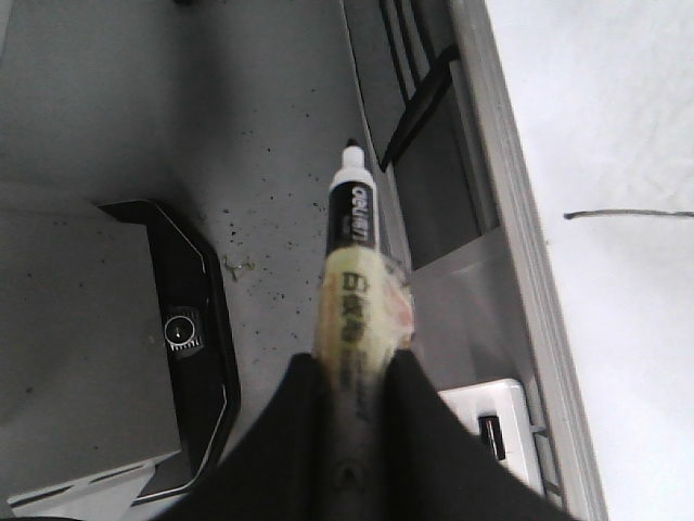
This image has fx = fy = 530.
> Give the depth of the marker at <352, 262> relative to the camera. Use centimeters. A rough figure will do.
about 13 cm
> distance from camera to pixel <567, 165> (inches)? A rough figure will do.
about 10 in
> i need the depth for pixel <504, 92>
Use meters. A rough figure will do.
about 0.29 m
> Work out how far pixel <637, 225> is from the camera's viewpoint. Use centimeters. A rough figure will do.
about 24 cm
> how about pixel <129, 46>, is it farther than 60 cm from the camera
yes
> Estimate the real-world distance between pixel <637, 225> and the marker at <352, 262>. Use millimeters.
about 175 mm
